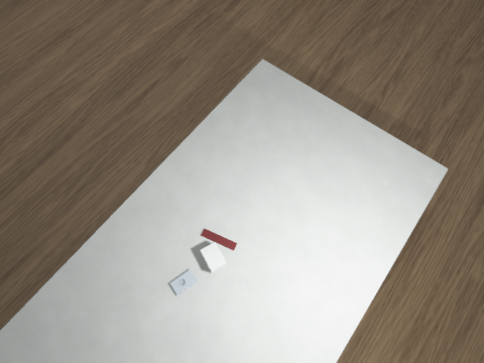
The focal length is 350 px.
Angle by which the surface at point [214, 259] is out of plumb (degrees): 89
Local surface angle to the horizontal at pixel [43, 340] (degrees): 0
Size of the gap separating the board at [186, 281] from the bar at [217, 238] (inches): 3.8
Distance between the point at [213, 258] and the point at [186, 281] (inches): 3.7
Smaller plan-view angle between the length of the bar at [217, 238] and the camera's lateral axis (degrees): 23
